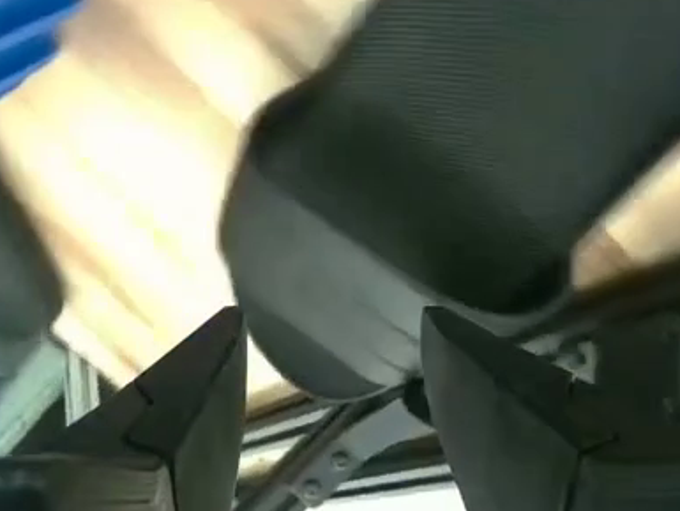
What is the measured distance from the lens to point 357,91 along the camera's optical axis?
170 millimetres

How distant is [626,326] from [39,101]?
27.5 centimetres

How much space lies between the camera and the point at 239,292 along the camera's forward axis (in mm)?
228

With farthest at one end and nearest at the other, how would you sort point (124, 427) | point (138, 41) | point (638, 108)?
point (138, 41) > point (638, 108) > point (124, 427)

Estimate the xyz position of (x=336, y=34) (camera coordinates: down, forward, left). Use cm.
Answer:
(-7.7, 19.7, 0.1)

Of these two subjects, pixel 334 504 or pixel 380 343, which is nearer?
pixel 380 343

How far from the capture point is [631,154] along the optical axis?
16.2cm

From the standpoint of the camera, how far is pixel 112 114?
0.261m

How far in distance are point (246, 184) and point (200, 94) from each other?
0.268 ft

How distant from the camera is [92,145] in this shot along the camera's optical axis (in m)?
0.280

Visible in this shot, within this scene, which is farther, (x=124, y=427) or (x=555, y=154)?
(x=555, y=154)

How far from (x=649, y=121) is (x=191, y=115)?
172 millimetres

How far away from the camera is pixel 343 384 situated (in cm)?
25.6

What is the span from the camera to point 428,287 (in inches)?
6.40

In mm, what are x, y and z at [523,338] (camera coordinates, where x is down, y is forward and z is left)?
(31, 222, -68)

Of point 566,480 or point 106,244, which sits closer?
point 566,480

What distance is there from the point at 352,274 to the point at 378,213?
0.77 inches

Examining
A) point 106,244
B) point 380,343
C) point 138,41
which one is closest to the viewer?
point 380,343

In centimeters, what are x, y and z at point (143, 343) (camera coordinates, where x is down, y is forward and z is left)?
(5.9, 37.8, 13.1)

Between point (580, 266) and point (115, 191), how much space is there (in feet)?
0.732

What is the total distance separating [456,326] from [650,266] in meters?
0.141

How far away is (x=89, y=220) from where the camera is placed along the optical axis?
1.048ft

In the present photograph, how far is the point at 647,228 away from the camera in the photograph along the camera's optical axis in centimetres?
20.0
